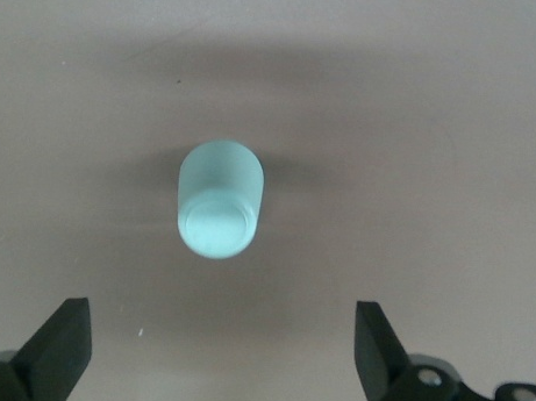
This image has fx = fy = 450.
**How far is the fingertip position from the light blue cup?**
167 millimetres

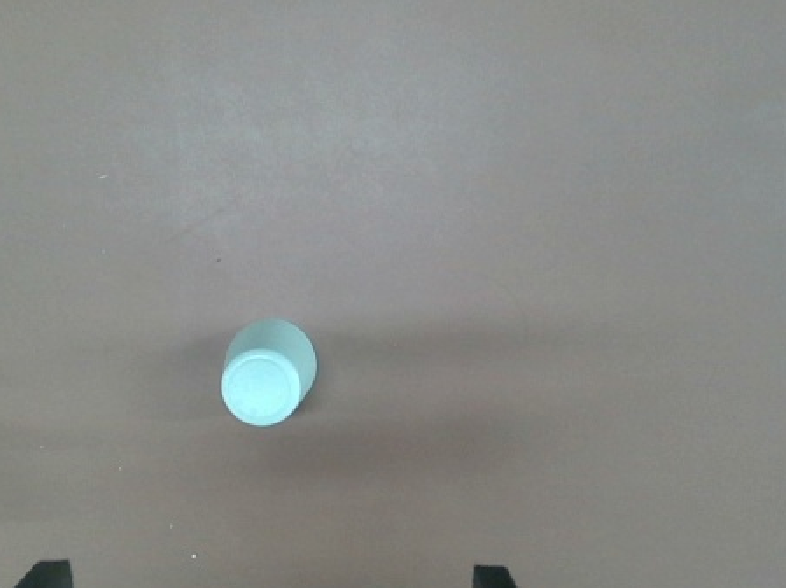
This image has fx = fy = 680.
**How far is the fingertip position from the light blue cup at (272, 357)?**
305 millimetres

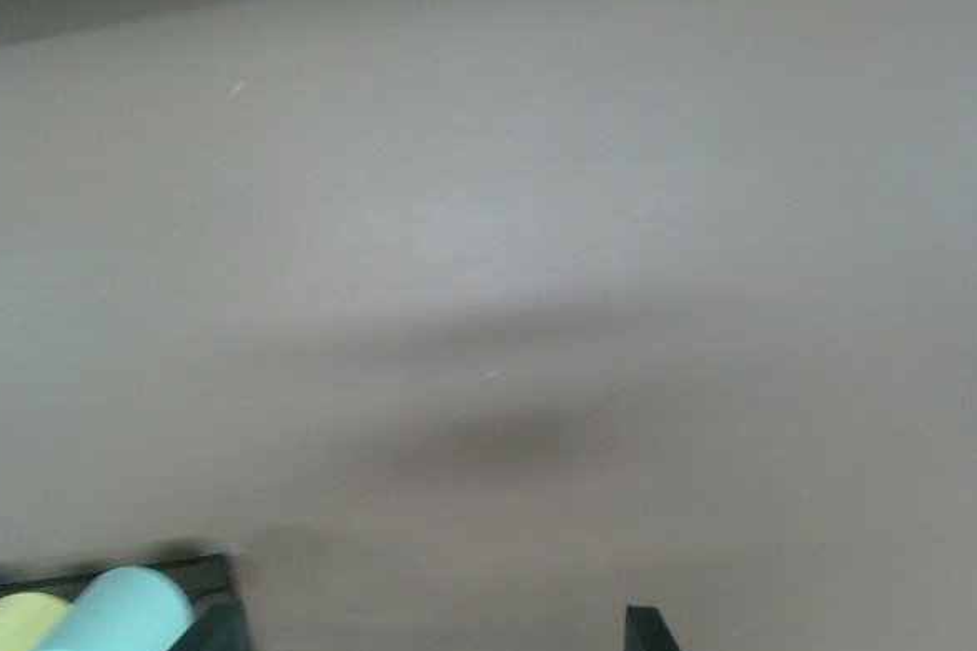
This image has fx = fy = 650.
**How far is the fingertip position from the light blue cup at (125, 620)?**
334 millimetres

